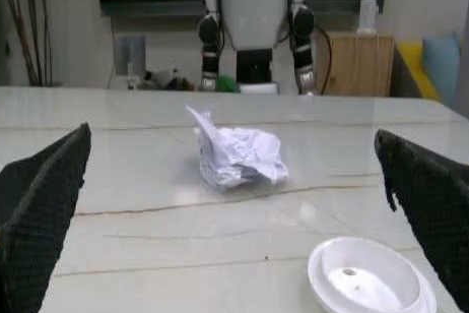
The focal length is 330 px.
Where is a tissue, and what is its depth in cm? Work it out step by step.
Location: (236, 151)
Endpoints: (198, 153), (275, 136)
Apparent span = √((275 − 198)² + (153 − 136)²) = 79 px
Physical span ≈ 11.5 cm
Depth = focal length × physical span ÷ apparent span = 330 × 11.5 ÷ 79 = 48.0 cm
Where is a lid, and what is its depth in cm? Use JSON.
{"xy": [370, 285], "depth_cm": 28.2}
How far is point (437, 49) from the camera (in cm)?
183.0
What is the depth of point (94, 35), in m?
2.573
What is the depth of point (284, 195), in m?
0.417
